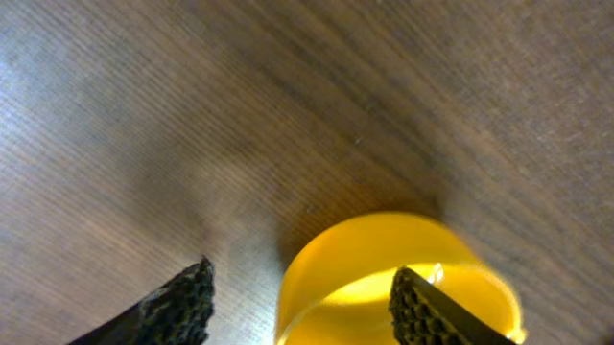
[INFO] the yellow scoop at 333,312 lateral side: right
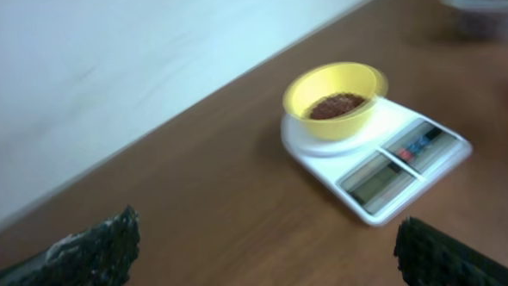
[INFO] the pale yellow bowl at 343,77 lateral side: right
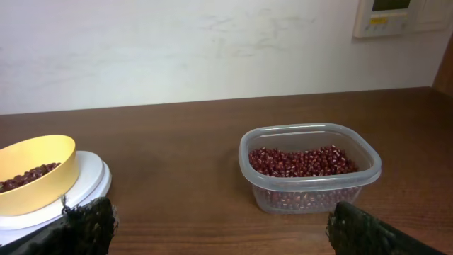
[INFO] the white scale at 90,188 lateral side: left
